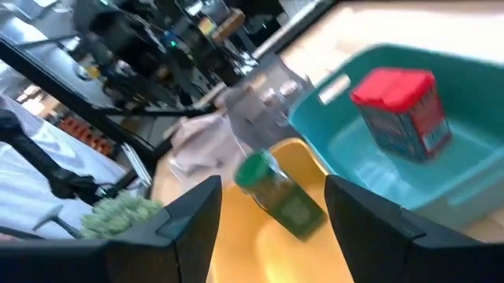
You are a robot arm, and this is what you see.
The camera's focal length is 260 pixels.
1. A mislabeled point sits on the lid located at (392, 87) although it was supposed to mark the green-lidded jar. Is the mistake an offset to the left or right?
right
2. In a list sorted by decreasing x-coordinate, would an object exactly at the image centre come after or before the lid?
after
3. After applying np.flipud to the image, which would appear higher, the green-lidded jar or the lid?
the green-lidded jar
